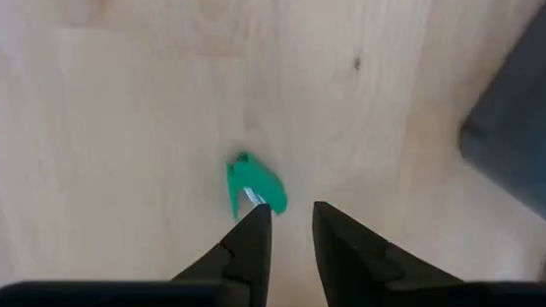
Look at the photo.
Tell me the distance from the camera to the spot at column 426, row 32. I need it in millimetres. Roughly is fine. Approximately 171 mm
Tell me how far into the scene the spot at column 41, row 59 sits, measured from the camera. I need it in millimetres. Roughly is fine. Approximately 149 mm
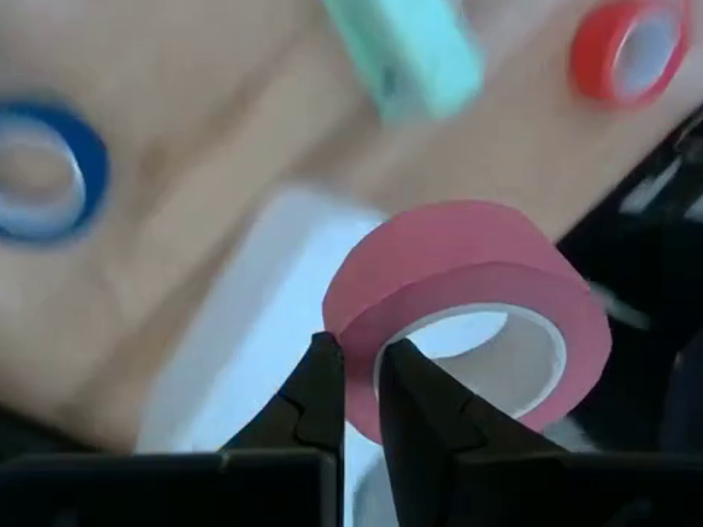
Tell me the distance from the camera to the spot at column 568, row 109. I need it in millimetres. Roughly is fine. Approximately 302 mm
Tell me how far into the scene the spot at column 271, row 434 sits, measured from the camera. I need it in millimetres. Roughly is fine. Approximately 61 mm
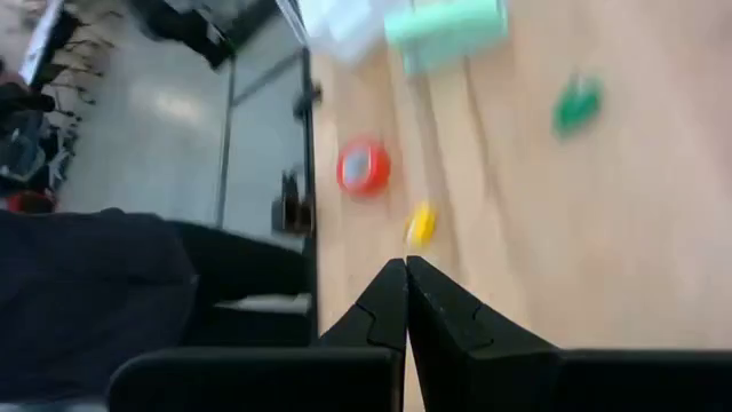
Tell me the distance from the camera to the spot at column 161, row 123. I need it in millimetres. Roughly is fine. Approximately 3482 mm
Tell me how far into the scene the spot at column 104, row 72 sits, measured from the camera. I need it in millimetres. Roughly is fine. Approximately 5346 mm
